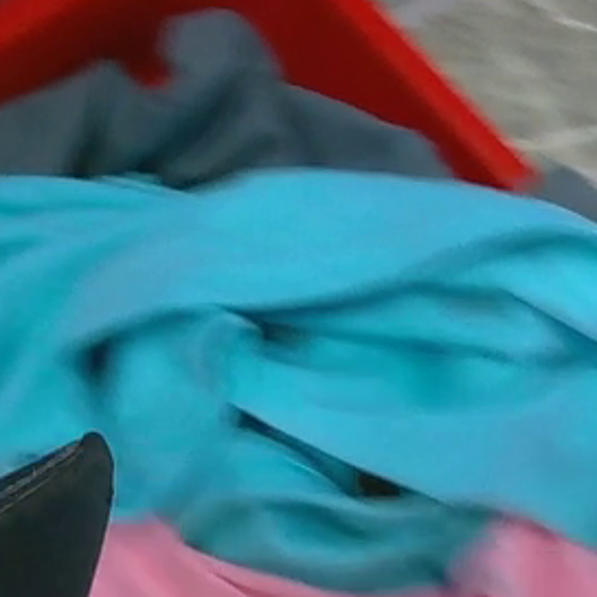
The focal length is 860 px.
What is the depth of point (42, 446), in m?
0.235
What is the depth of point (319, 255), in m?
0.227
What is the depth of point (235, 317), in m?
0.224
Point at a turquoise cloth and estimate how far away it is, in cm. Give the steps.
Pixel: (271, 336)
Opposite edges: (215, 554), (220, 185)
Size in the image = sqrt((220 - 215)**2 + (554 - 185)**2) = 369 px
Physical size ~ 10.2 cm
Distance = focal length * physical size / size in the image = 860 * 10.2 / 369 = 23.8 cm
